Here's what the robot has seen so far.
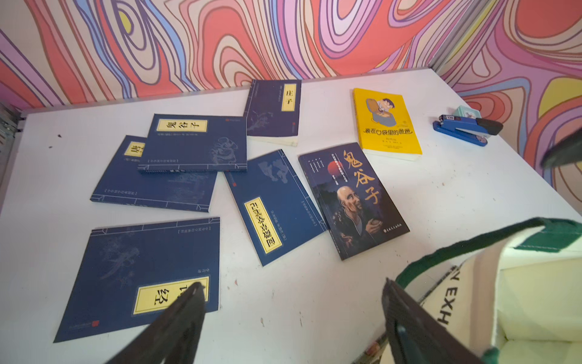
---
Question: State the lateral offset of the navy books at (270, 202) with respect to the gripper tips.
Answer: 39 millimetres to the left.

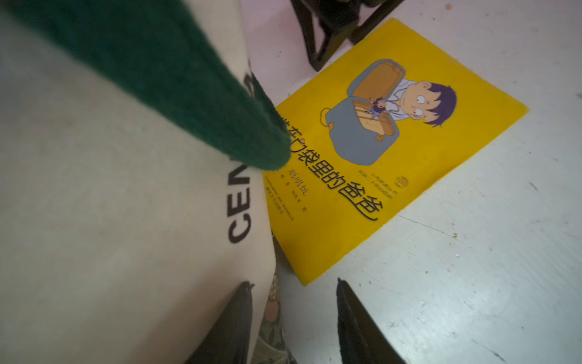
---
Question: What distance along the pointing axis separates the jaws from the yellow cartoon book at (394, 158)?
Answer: 105 millimetres.

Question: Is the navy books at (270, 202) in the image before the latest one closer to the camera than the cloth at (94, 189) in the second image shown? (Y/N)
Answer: N.

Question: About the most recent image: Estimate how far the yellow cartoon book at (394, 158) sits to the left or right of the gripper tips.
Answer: 90 millimetres to the right.

